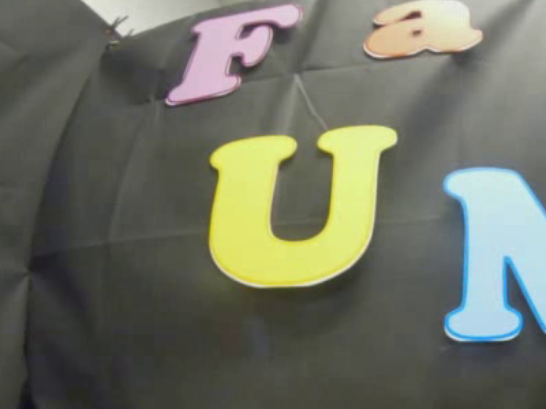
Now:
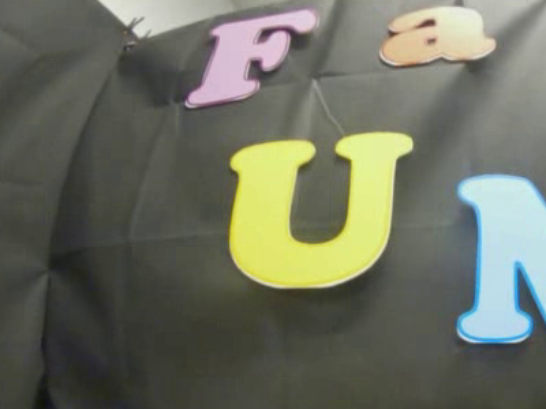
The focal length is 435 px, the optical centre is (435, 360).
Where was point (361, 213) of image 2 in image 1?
[343, 209]
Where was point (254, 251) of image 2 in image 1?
[235, 250]
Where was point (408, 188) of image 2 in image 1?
[393, 183]
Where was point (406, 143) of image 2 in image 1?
[390, 137]
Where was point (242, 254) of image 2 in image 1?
[222, 253]
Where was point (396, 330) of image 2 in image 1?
[382, 329]
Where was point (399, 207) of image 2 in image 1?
[383, 202]
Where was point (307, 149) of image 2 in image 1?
[289, 144]
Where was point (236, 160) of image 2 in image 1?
[217, 157]
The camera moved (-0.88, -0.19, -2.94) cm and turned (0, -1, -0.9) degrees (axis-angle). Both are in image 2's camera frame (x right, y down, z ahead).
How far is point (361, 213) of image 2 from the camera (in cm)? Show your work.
Same point in image 1: (343, 209)
Lens distortion: too large to triangulate
Estimated depth ≈ 77.4 cm
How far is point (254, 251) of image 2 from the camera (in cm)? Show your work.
Same point in image 1: (235, 250)
Lens distortion: too large to triangulate
Estimated depth ≈ 77.2 cm
